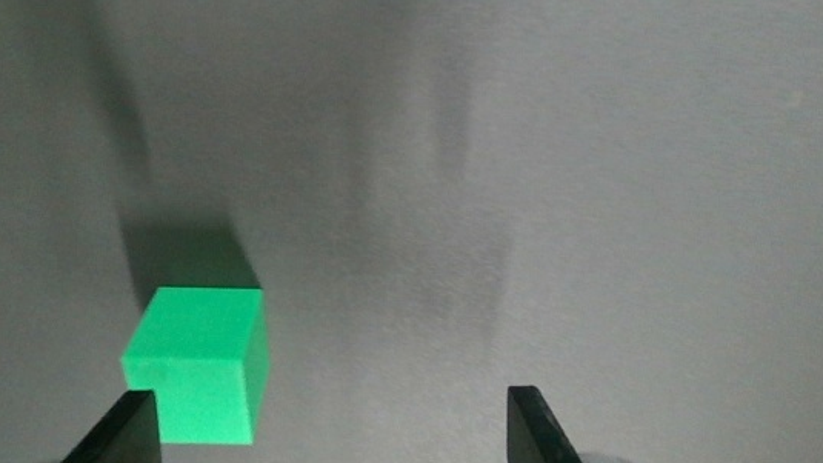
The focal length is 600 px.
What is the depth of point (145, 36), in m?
0.159
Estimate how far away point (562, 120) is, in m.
0.169
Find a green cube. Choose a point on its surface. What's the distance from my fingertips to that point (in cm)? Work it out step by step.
Where the fingertips would meet: pixel (335, 427), depth: about 16.4 cm
Green cube: pixel (199, 348), depth: about 17.4 cm
Forward = object depth - fingertip depth = 17.4 - 16.4 = 1.0 cm
Right of the fingertips: about -4.0 cm
Down from the fingertips: about -1.9 cm
Straight-line distance = sqrt(forward^2 + right^2 + down^2) = sqrt(1.0^2 + (-4.0)^2 + (-1.9)^2) = 4.5 cm
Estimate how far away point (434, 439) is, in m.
0.230
